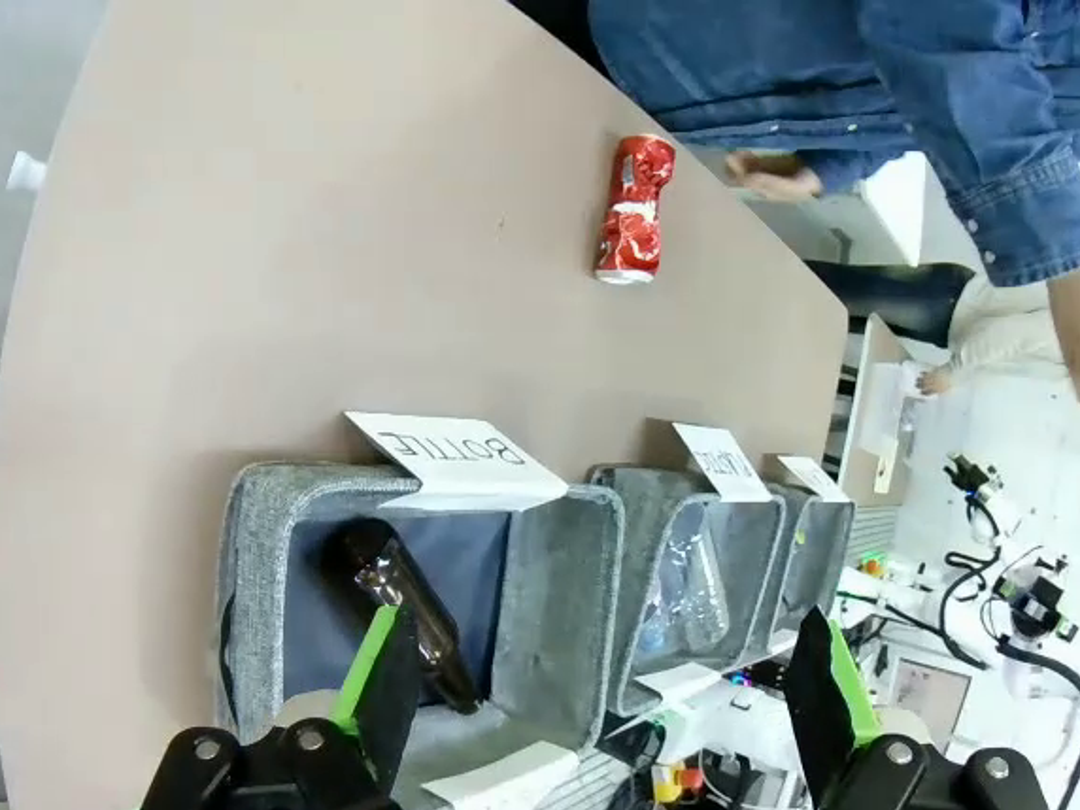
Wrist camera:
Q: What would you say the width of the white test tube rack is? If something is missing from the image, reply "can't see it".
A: can't see it
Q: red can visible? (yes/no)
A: yes
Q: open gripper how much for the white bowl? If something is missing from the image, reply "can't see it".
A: can't see it
